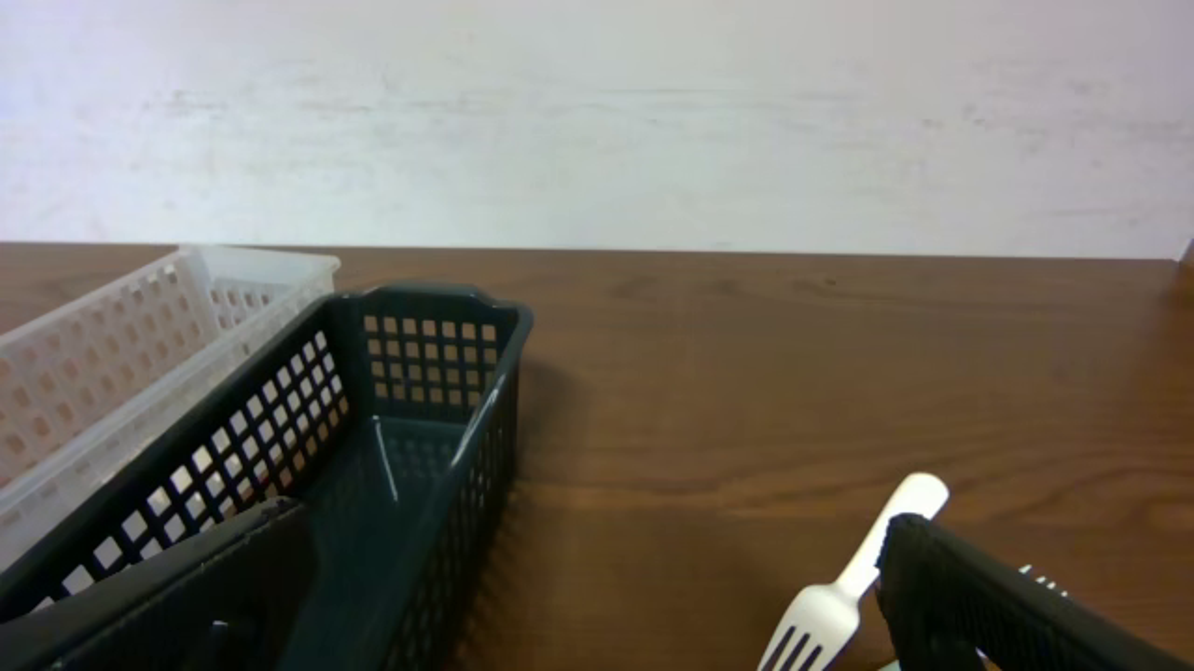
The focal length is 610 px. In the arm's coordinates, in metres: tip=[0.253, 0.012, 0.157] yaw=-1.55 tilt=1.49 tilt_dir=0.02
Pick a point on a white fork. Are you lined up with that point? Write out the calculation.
White fork: at (818, 625)
Going straight down, the gripper lands: below the image
Offset right in the image ≈ 0.086 m
Offset up in the image ≈ 0.095 m
Image right, in the arm's axes = (cos(yaw), sin(yaw)) = (cos(-1.55), sin(-1.55)) = (0.021, -1.000)
Image up, in the arm's axes = (-sin(yaw), cos(yaw)) = (1.000, 0.021)
Move = offset right · image right + offset up · image up = 0.086 · (0.021, -1.000) + 0.095 · (1.000, 0.021) = (0.097, -0.084) m
Target = tip + move = (0.253, 0.012) + (0.097, -0.084) = (0.350, -0.072) m
Length of the move = √(0.097² + (-0.084)²) = 0.128 m
Lined up (within 0.02 m)? 0.128 ≥ 0.02, so no
